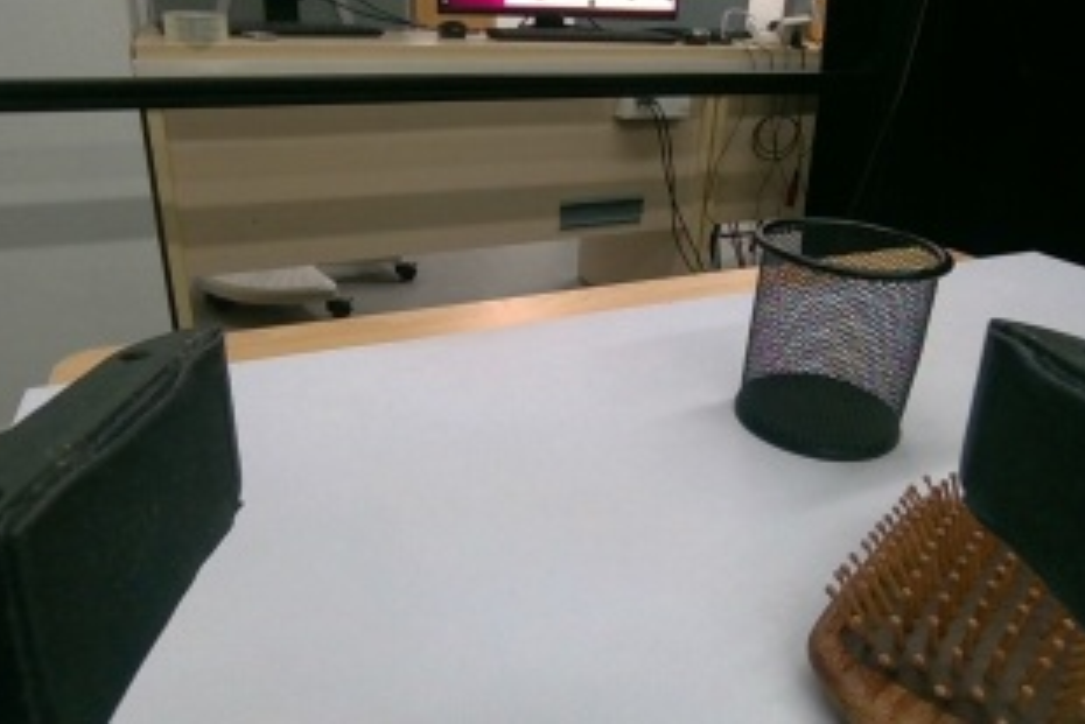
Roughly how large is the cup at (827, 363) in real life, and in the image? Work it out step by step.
Actual span ≈ 12.5 cm
Opposite edges: (808, 452), (860, 220)
Apparent span = √((860 - 808)² + (452 - 220)²) = 238 px
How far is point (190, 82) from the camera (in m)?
1.03
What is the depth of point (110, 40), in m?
1.21
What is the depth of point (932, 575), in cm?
23.9
